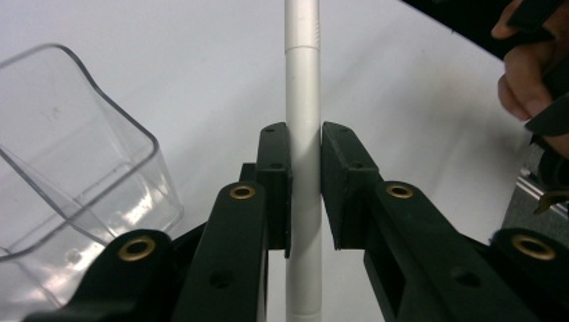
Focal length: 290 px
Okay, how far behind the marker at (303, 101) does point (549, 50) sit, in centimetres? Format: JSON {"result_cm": 10.0}
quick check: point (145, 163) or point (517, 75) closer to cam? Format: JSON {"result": "point (145, 163)"}
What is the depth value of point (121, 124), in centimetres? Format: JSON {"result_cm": 13.6}
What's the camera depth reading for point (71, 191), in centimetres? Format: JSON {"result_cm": 19.2}
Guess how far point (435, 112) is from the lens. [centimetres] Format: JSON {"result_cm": 27.6}
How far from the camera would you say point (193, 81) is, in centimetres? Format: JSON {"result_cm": 25.0}
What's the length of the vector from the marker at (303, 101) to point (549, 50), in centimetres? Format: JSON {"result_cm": 20.8}
